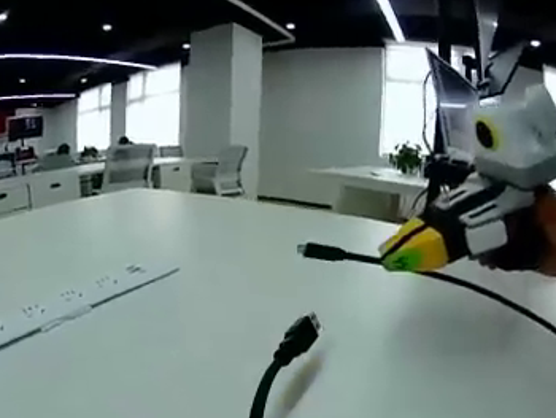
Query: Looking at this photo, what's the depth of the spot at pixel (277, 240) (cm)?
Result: Depth: 48 cm.
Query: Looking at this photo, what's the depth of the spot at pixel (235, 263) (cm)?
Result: Depth: 38 cm.
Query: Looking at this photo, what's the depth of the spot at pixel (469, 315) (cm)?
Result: Depth: 28 cm.
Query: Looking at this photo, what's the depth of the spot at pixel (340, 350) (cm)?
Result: Depth: 22 cm.
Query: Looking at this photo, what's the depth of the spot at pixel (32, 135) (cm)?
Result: Depth: 399 cm.
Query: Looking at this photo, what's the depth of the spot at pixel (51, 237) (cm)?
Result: Depth: 45 cm.
